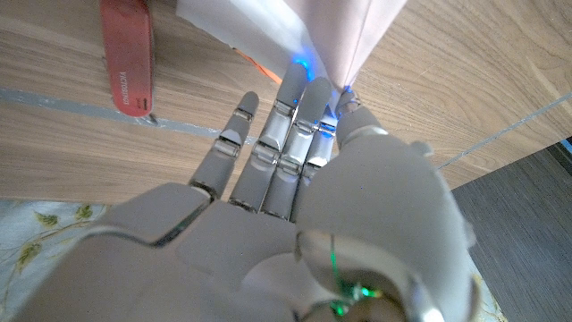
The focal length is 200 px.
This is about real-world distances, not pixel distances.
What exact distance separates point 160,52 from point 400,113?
12.59 inches

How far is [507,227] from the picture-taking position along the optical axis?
57.90 inches

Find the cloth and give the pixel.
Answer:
(326, 36)

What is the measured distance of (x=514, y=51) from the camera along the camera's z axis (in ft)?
0.81

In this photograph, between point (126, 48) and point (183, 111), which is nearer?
point (126, 48)

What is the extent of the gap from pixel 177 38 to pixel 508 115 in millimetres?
529

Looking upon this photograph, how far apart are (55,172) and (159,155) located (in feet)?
0.52

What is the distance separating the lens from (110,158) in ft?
0.97

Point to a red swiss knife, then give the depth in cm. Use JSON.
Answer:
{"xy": [125, 54], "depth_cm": 15.7}

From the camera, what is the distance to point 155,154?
0.30m

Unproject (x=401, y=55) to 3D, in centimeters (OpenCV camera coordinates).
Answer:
(12.9, -12.0, 22.8)

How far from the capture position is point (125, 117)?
0.789 ft

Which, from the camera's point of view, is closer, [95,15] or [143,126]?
[95,15]

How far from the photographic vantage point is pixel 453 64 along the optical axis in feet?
0.82

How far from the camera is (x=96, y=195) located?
0.37m

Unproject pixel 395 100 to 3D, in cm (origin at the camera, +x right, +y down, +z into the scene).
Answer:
(15.3, -9.0, 28.6)

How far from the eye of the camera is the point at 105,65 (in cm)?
19.0

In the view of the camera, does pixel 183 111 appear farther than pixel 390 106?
No

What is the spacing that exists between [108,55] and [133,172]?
227 mm
